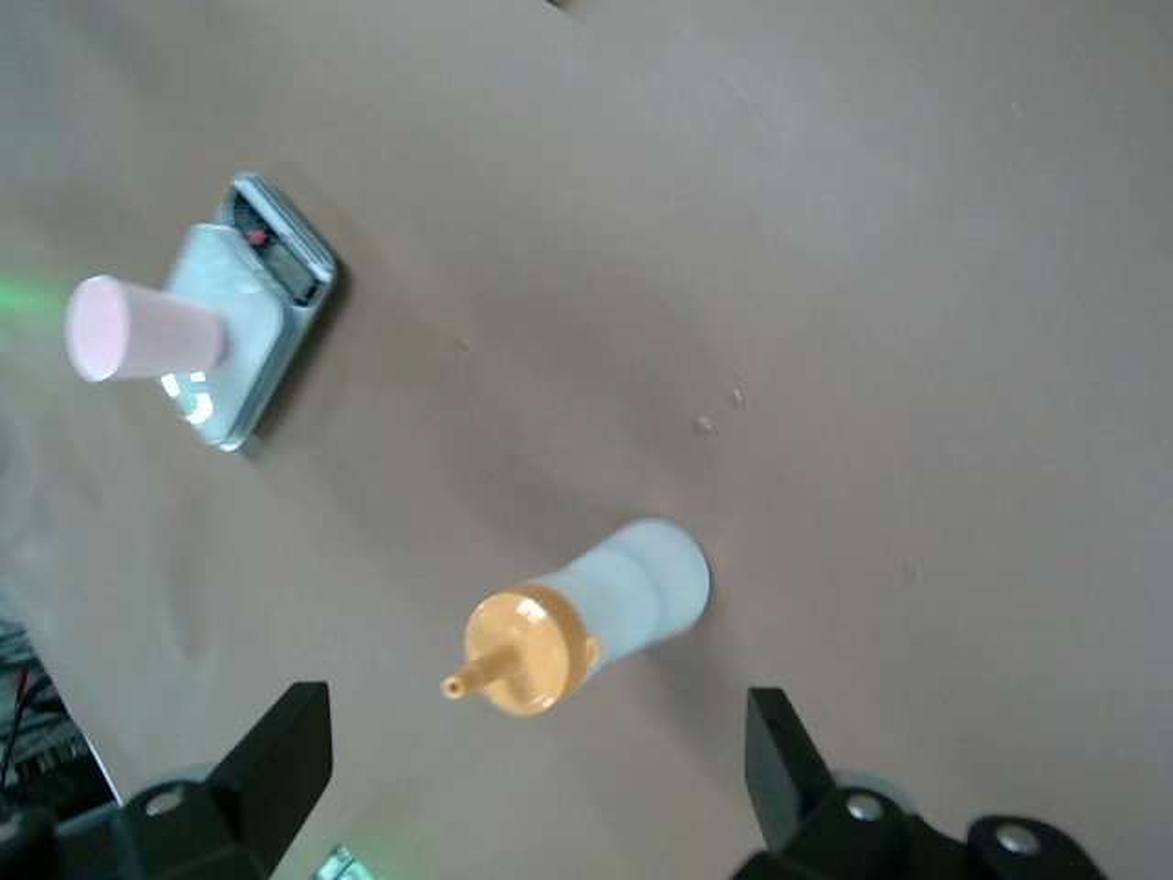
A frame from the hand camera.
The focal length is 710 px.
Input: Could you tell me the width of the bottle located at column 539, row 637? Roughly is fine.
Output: 5 centimeters
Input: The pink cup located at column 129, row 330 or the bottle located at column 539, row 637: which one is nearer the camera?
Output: the bottle
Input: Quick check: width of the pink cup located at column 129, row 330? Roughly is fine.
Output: 7 centimeters
